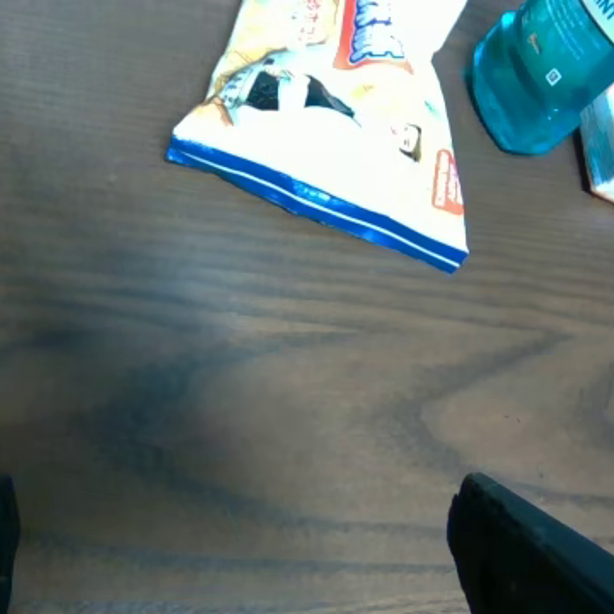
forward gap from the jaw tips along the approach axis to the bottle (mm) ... 215
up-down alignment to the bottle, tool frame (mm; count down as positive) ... -70
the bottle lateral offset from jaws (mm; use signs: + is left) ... -156
